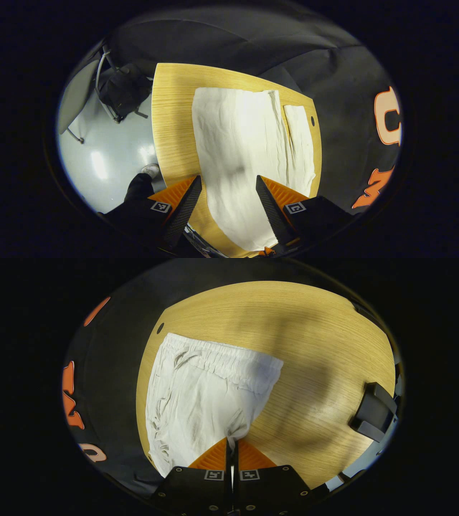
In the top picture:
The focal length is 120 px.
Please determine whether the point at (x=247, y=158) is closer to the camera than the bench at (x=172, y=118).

no

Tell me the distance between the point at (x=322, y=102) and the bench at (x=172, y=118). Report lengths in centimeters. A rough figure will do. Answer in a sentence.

The estimated distance from the bench at (x=172, y=118) to the point at (x=322, y=102) is 63 centimeters.

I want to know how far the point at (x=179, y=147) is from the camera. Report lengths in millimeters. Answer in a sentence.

The point at (x=179, y=147) has a depth from the camera of 154 millimeters.

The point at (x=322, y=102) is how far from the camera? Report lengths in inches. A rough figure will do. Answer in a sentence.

The point at (x=322, y=102) has a depth from the camera of 17 inches.

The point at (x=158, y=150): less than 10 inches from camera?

yes

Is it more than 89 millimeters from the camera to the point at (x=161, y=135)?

yes

